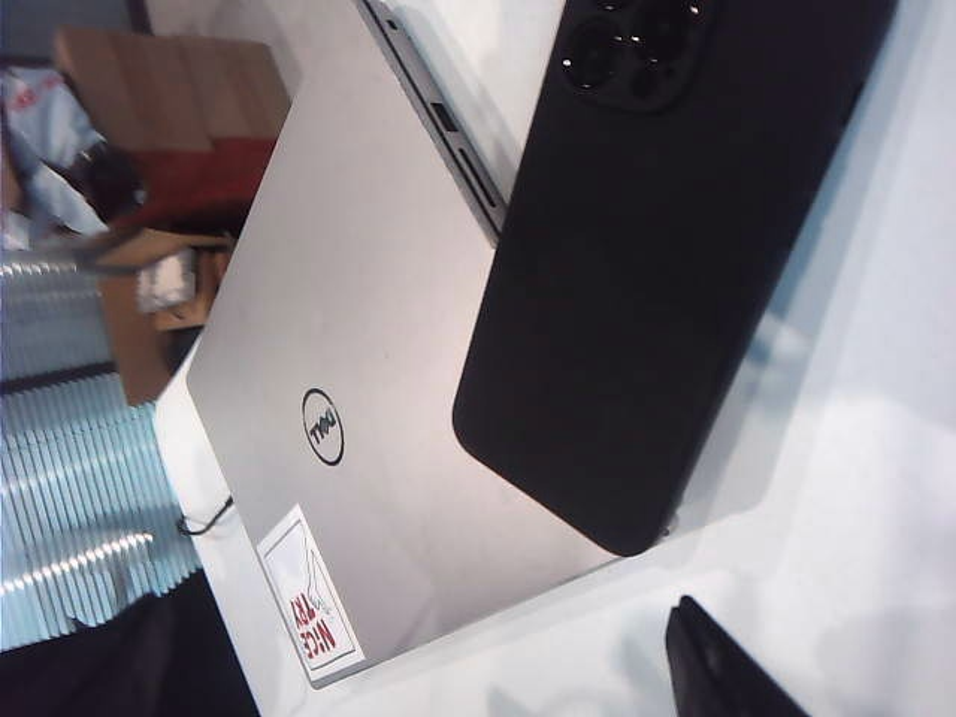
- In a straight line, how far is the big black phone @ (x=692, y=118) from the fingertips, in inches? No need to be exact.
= 5
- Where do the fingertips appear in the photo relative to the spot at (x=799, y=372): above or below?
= below
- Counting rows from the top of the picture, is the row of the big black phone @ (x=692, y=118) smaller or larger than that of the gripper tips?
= smaller
